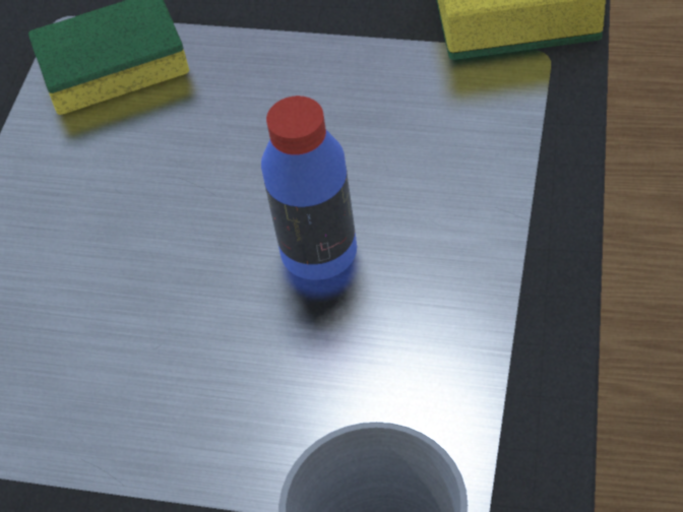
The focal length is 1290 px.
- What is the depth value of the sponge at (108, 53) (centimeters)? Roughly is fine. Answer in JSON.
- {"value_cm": 84}
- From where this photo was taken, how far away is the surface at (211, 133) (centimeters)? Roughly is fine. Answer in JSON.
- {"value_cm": 83}
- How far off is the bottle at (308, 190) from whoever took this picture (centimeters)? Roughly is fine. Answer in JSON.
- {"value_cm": 69}
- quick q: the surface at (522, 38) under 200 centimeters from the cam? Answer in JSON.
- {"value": true}
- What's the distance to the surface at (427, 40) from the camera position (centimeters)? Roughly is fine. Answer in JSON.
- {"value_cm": 86}
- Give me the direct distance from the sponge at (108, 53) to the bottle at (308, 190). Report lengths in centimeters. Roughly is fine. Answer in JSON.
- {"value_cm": 23}
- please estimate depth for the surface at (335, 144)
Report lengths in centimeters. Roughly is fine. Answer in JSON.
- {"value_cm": 69}
